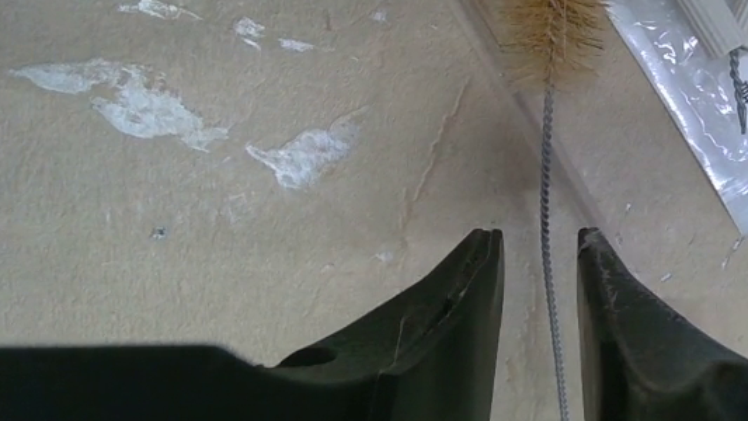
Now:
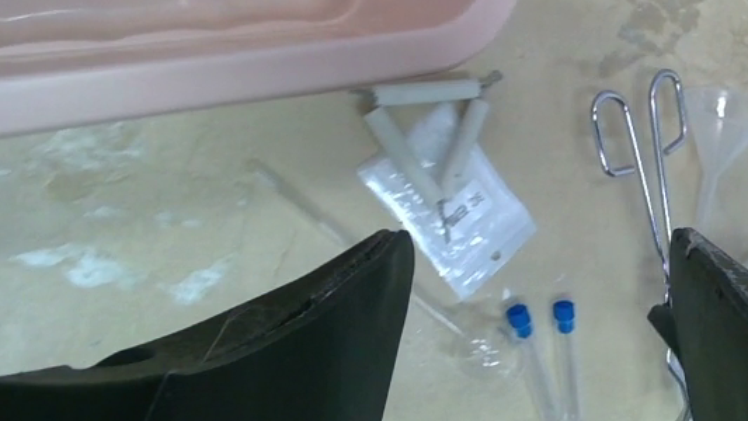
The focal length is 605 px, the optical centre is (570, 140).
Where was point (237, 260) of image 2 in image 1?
[374, 120]
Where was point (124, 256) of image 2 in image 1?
[189, 91]
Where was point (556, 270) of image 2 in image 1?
out of view
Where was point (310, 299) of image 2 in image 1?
on the gripper
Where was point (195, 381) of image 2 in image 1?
on the gripper
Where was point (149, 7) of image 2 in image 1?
out of view
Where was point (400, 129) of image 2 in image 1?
out of view
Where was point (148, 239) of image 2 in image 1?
[225, 65]
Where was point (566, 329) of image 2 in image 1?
out of view
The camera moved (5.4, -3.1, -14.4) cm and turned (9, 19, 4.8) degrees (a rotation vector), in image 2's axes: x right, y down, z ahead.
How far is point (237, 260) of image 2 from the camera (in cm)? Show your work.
Same point in image 1: (374, 120)
Lens distortion: small
Corrected for the turn = (374, 120) rotated by (-9, -19, -4.8) degrees = (114, 251)
Shift in x = 114 - 237 = -123 px
Pixels from centre = 114 - 570 = -456 px
Depth = (focal length * move right - pixels from centre * move ahead) / shift = (605 * 5.4 - (-456) * (-14.4)) / (-123) = (3267 - 6566.4) / (-123) = -3299.4 / (-123) = 26.8 cm
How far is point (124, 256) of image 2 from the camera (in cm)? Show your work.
Same point in image 1: (189, 91)
Lens distortion: small
Corrected for the turn = (189, 91) rotated by (-9, -19, -4.8) degrees = (-185, 241)
Shift in x = -185 - 124 = -309 px
Pixels from centre = -185 - 570 = -755 px
Depth = (focal length * move right - pixels from centre * move ahead) / shift = (605 * 5.4 - (-755) * (-14.4)) / (-309) = (3267 - 10872) / (-309) = -7605 / (-309) = 24.6 cm
